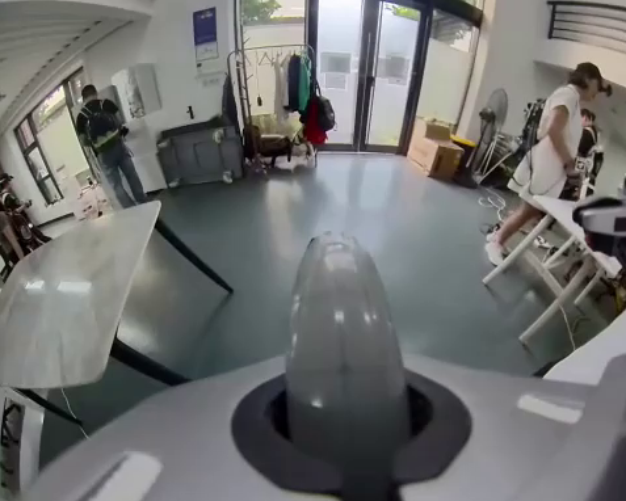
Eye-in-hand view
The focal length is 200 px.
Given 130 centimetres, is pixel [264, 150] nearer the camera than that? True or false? False
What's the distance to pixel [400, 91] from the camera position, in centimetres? That's 228.3 centimetres.
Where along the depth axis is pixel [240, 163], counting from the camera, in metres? 2.362 metres from the camera.
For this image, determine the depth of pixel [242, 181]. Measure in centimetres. I'd estimate 240.9 centimetres.
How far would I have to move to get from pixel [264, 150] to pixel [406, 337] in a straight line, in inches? Roughly 108.0 inches.
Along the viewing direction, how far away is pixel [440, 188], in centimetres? 216.8 centimetres.
